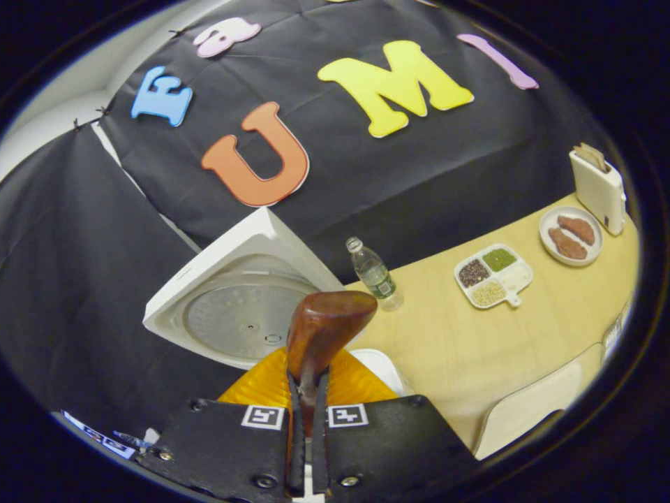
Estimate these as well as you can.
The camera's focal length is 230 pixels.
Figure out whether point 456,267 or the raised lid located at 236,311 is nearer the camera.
Closer: the raised lid located at 236,311
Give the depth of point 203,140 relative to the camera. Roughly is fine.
The depth is 54 centimetres.
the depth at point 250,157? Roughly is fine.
Roughly 59 centimetres.
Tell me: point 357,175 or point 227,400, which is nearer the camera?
Going with point 227,400.
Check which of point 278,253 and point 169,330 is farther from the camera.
Looks like point 169,330.
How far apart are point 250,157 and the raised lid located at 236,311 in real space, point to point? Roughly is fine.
~56 centimetres
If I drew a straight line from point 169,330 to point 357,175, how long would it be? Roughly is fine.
My estimate is 59 centimetres.
